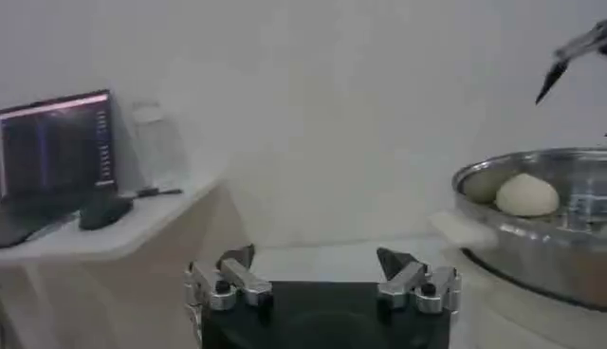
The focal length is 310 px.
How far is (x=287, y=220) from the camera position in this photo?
0.788 m

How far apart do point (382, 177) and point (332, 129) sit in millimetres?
161

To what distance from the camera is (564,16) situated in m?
0.581

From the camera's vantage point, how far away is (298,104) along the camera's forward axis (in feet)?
2.328

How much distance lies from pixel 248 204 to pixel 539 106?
0.672 metres

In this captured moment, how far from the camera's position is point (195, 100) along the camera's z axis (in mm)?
745

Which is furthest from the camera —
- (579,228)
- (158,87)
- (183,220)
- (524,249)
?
(183,220)

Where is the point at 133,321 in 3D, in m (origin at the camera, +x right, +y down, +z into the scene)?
(-0.519, 0.449, 0.957)

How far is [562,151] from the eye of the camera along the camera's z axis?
1.533 feet

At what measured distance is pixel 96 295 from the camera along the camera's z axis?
0.954 meters

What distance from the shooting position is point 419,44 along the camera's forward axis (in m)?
0.637

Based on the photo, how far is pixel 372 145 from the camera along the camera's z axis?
70.8 centimetres

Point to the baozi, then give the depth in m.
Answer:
[528,195], 0.448 m

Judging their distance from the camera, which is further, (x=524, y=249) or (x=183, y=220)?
(x=183, y=220)

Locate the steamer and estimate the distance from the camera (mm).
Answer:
[541,237], 285 mm

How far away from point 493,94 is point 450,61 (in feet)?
0.368

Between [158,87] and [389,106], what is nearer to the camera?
[389,106]

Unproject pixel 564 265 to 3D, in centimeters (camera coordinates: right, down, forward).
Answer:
(23.3, 8.0, 27.5)

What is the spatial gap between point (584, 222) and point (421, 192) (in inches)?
12.65
